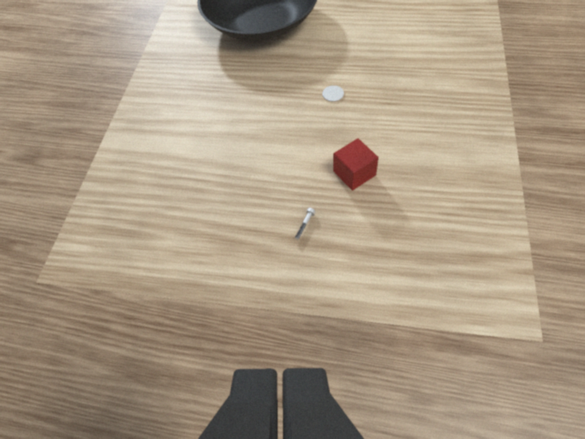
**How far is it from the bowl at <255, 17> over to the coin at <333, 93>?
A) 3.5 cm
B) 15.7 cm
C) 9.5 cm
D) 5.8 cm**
B)

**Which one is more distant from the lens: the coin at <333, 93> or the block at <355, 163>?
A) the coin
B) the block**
A)

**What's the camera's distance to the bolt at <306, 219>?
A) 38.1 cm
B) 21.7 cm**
A)

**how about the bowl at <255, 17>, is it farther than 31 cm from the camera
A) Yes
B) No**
A)

